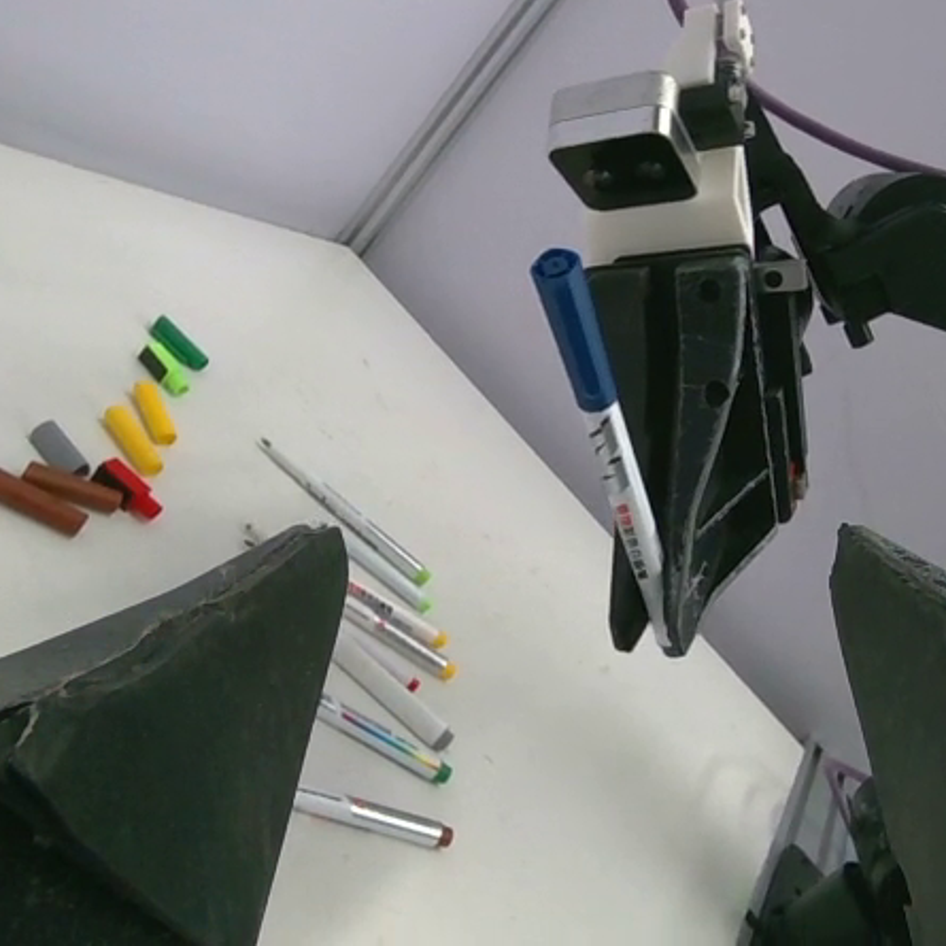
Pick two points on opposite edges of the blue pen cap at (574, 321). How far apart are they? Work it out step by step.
Real size ≈ 4.2 cm
Edge pixels: (550, 249), (603, 408)
Size in pixels = √((603 - 550)² + (408 - 249)²) = 168 px
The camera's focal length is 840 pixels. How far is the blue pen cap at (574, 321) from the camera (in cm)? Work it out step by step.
Distance = focal length · real size / size in pixels = 840 · 4.2 / 168 = 21.0 cm
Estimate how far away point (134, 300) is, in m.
0.542
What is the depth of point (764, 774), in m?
0.657
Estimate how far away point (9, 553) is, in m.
0.336
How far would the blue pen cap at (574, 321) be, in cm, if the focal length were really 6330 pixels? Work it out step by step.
Distance = focal length · real size / size in pixels = 6330 · 4.2 / 168 = 158.2 cm
